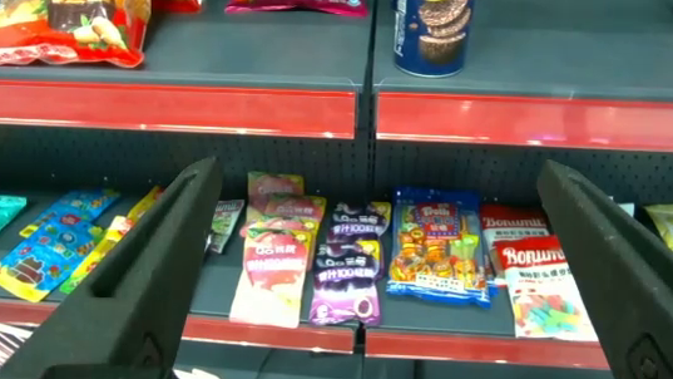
The distance from the camera to the spot at pixel (623, 23) is 17.4 inches.
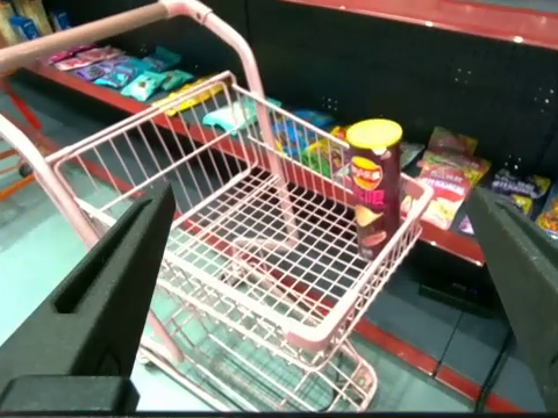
The distance from the camera to the spot at pixel (450, 52) is 32.7 inches.
